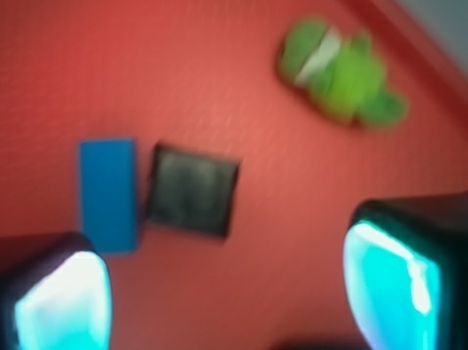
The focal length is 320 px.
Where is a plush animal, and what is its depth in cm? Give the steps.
Location: (339, 69)
Edges: (291, 29), (402, 120)
Apparent size = √((402 - 291)² + (120 - 29)²) = 144 px
Real size ≈ 7.9 cm
Distance from the camera = focal length × real size / apparent size = 320 × 7.9 / 144 = 17.6 cm
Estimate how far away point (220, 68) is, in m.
0.193
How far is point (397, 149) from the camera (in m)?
0.198
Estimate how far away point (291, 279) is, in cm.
18.6
